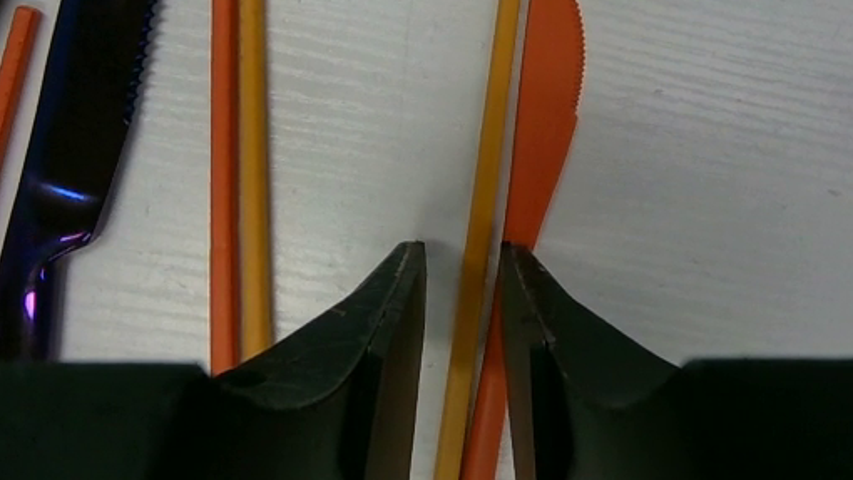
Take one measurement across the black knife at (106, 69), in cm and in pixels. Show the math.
True span ≈ 2.0 cm
Endpoints: (49, 56), (139, 77)
Apparent span = √((139 − 49)² + (77 − 56)²) = 92 px
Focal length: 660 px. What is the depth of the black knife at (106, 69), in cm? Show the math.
Depth = focal length × true span ÷ apparent span = 660 × 2.0 ÷ 92 = 14.3 cm
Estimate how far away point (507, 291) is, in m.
0.141
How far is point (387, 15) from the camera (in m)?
0.143
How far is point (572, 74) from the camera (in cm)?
14.6
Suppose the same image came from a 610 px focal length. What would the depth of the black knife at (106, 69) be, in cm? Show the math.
Depth = focal length × true span ÷ apparent span = 610 × 2.0 ÷ 92 = 13.3 cm
